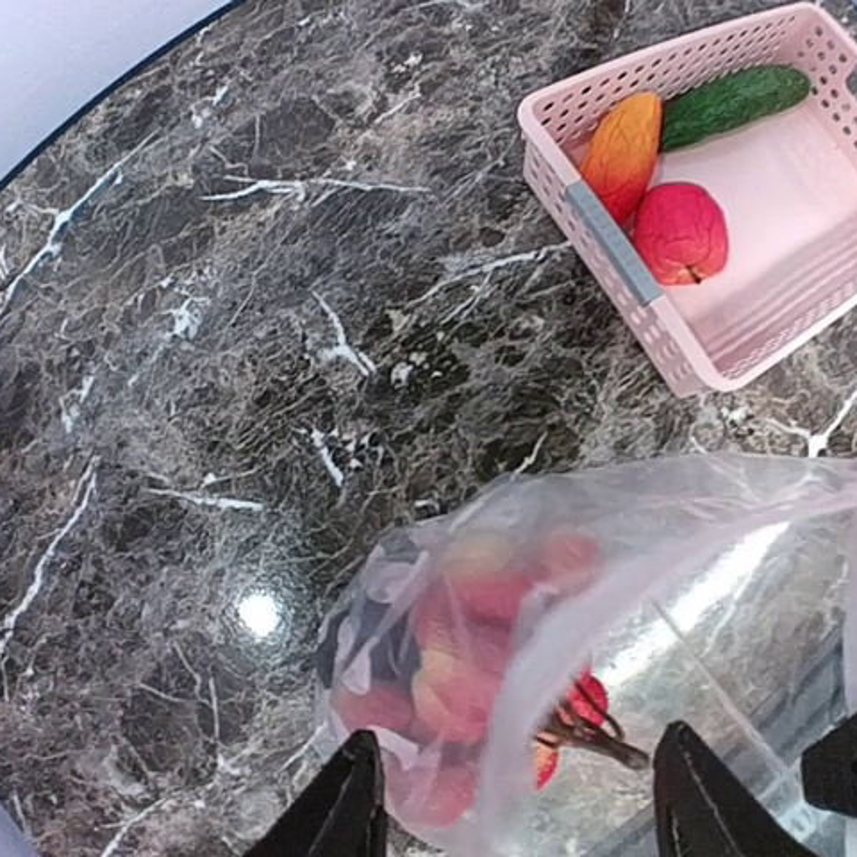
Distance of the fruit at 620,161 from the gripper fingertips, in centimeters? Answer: 35.5 cm
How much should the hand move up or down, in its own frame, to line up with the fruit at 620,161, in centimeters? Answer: 9.7 cm up
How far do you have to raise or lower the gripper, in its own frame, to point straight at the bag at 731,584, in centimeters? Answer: 16.2 cm down
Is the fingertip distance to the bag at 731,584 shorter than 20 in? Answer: Yes
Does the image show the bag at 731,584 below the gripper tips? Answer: No
